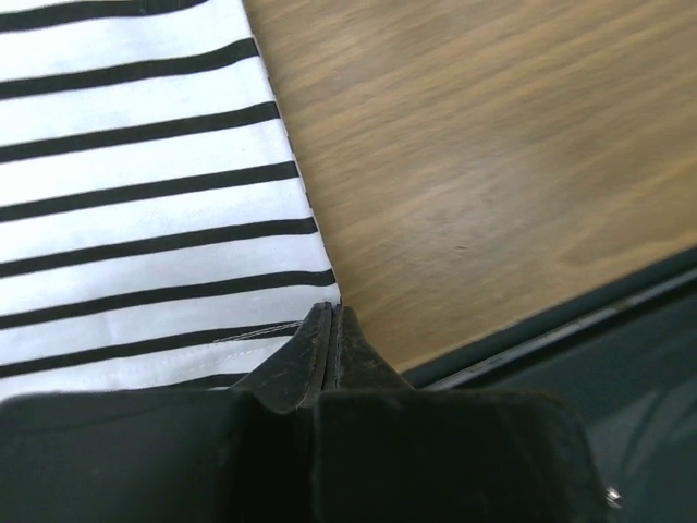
Along the viewing direction, how far away is the striped cloth seen at (153, 218)? In millimetres, please. Answer: 146 mm.
does the camera sit more than 70 mm from the spot at (136, 500)
(yes/no) Answer: No.
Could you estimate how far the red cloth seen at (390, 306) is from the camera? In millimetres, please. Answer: No red cloth visible.
Depth reading at the spot at (514, 234)? In millimetres, please. Answer: 164 mm.
